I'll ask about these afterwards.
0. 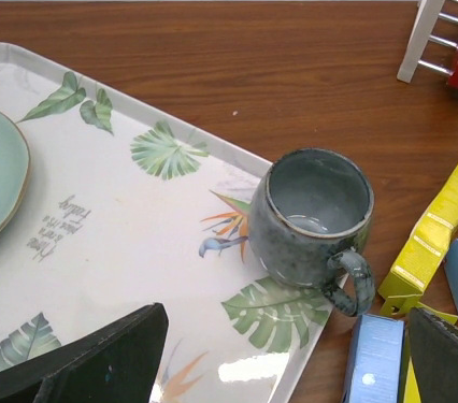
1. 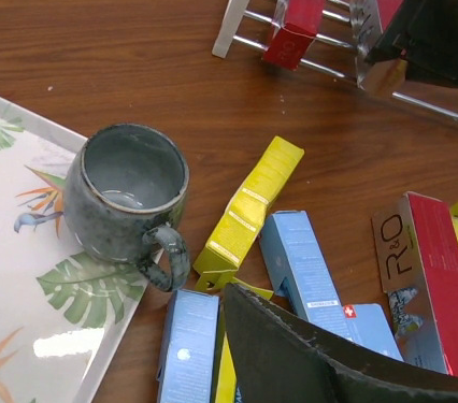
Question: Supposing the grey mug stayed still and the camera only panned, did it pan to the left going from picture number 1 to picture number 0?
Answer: Yes

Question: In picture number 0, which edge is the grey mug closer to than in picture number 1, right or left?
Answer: Right

